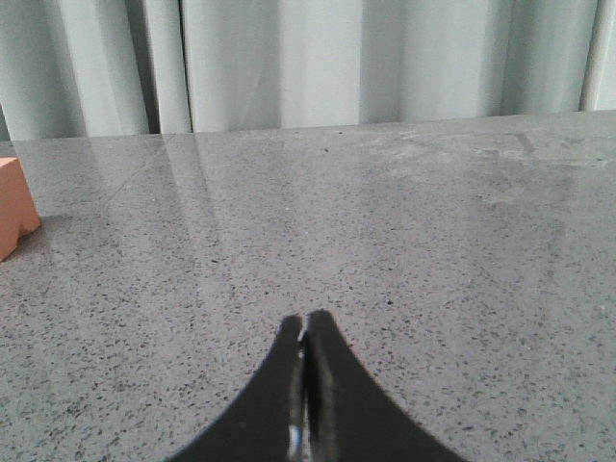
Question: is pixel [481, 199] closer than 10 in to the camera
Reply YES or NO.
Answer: NO.

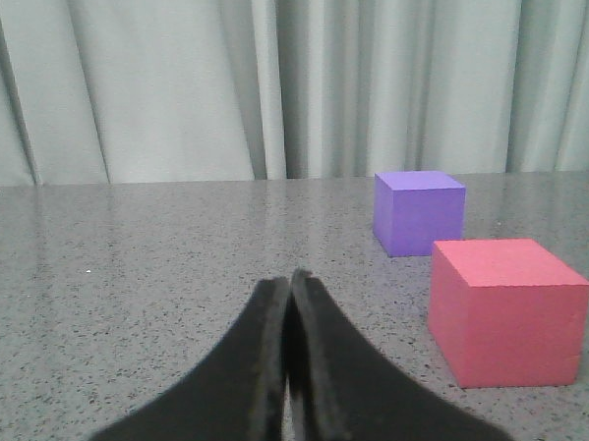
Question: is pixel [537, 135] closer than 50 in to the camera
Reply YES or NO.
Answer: YES.

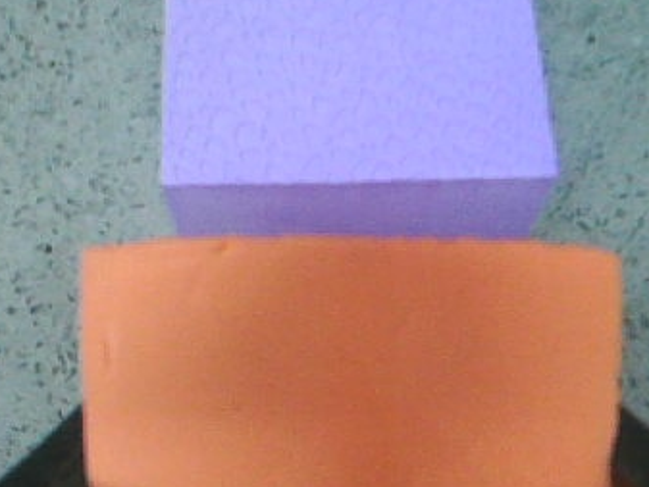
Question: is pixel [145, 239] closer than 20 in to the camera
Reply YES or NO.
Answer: YES.

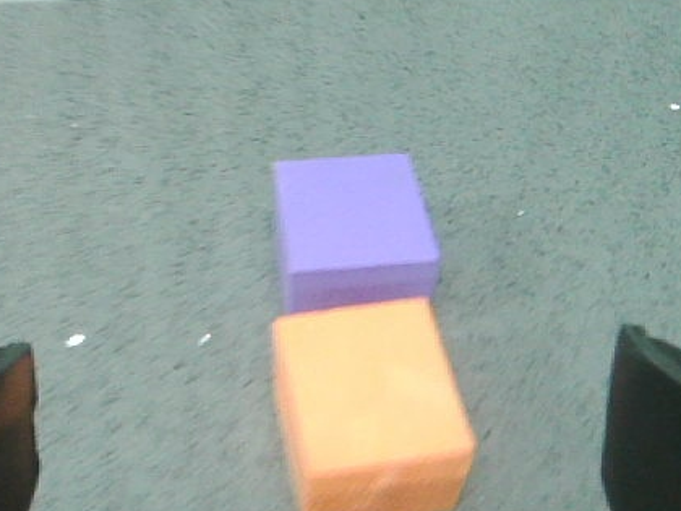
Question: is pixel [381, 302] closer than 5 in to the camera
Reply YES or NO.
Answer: NO.

